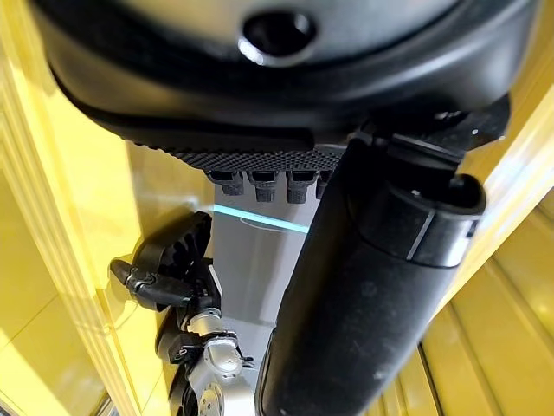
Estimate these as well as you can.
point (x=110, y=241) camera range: 29.7 centimeters
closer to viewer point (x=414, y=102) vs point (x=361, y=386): Point (x=414, y=102)
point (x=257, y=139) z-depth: 6.6 centimeters
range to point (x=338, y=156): 9.2 centimeters
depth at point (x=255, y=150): 7.4 centimeters
